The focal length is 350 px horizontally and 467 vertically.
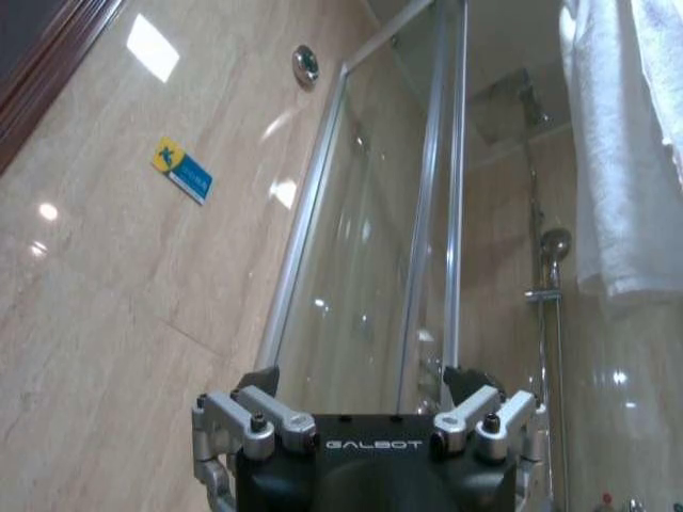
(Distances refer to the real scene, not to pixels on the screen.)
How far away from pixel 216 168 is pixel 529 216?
1276mm

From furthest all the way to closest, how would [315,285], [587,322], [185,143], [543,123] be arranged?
[543,123]
[587,322]
[315,285]
[185,143]

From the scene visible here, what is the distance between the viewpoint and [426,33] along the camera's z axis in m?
0.966

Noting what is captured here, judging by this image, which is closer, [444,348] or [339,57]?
[444,348]

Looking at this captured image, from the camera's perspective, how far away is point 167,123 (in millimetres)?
740

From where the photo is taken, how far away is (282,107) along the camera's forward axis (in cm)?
99.2

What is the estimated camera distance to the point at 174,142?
74.6cm

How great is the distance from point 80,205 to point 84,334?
169mm

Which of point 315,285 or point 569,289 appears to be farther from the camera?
point 569,289

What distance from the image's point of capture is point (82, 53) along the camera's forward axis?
63.8cm

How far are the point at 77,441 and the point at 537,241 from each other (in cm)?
150.4

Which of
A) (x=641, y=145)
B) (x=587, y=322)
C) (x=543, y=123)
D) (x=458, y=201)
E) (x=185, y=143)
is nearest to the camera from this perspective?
(x=641, y=145)

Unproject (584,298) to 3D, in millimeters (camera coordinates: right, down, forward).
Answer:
(844, 107, 1215)

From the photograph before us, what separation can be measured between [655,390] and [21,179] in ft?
5.030

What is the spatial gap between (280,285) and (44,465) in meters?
0.499

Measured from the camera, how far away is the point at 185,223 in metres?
0.735

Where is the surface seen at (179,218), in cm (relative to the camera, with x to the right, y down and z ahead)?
(-34.6, -6.3, 72.9)

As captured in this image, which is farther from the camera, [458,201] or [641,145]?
[458,201]

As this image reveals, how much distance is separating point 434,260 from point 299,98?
637mm

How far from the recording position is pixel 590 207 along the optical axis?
1.797 feet

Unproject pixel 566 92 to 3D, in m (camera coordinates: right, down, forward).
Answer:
(0.905, -0.507, 1.413)

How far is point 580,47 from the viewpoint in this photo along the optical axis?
0.646 metres

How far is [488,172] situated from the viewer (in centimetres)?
172.4
